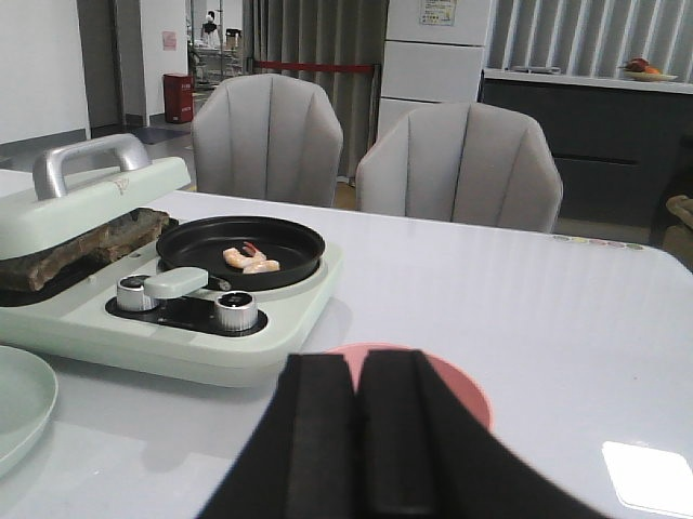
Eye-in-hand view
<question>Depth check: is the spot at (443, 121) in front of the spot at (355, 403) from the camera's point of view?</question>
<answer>nope</answer>
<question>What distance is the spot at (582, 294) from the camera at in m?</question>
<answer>0.664 meters</answer>
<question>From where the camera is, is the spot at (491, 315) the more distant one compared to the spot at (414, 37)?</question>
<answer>nope</answer>
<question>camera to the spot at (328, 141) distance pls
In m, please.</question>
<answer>1.712 meters</answer>
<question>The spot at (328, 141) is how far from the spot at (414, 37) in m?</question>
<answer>1.683 meters</answer>
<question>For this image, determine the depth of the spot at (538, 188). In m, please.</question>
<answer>1.197 meters</answer>
